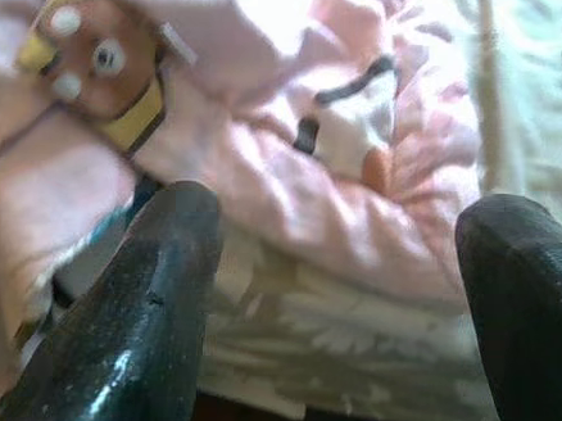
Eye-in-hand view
How far off is the surface at <467, 86> from whoever took this picture?
A: 28 cm
B: 51 cm

A

Give the 3D distance separating the surface at <388, 394> and the surface at <467, 86>.
A: 21 cm
B: 12 cm

A

Tell me which of the surface at <388, 394> and the surface at <407, 207> sits nearer to the lens.
A: the surface at <407, 207>
B: the surface at <388, 394>

A

What's the depth of the surface at <341, 299> in this frame?
A: 89 cm
B: 27 cm
C: 162 cm
D: 49 cm

B

Report the depth value at the surface at <49, 153>.
A: 41 cm
B: 20 cm

B

For this image, determine the depth of the surface at <497, 159>.
A: 8 cm
B: 27 cm
C: 15 cm

B

What is the depth value of the surface at <336, 44>?
A: 47 cm
B: 27 cm

B

